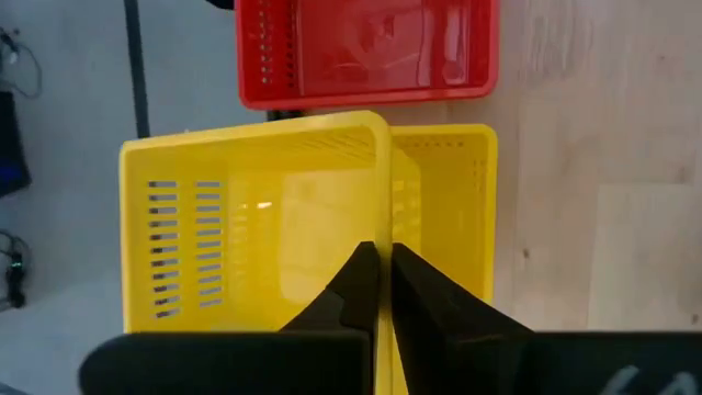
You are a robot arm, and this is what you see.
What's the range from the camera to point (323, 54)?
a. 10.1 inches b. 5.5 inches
a

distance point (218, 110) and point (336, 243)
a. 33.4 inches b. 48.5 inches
b

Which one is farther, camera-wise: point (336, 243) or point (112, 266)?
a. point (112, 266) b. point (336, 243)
a

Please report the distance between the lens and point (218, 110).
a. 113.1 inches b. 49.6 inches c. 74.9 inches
b

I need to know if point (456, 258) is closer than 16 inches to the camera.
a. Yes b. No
a

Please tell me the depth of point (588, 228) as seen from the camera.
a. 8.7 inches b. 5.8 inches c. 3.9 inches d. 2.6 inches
a

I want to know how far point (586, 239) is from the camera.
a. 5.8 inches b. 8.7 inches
b

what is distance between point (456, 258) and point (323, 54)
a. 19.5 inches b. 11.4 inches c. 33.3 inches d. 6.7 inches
d

